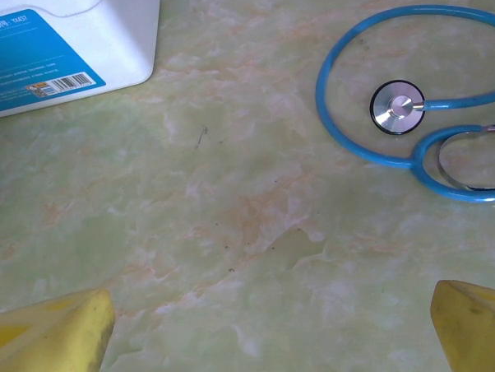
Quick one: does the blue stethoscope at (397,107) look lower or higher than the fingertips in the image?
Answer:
higher
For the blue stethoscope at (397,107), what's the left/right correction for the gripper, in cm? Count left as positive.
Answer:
-10.7
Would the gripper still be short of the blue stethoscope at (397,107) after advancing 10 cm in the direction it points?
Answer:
yes
